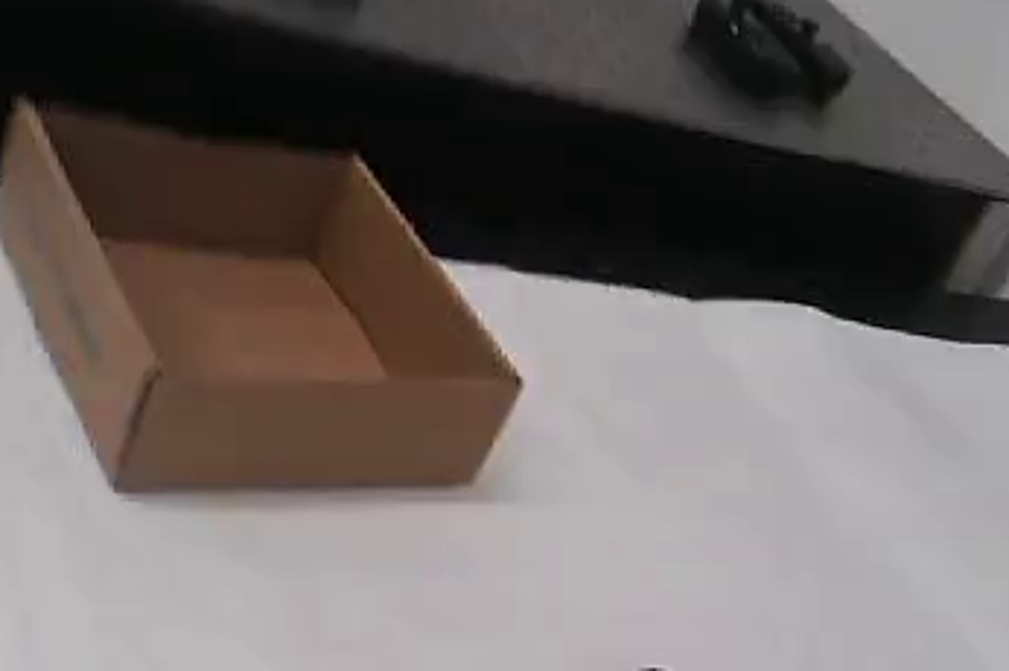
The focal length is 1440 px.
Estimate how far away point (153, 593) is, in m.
0.430
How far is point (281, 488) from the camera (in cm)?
48.9
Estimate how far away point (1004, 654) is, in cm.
59.2
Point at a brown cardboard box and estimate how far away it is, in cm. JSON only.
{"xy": [252, 325], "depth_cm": 55.6}
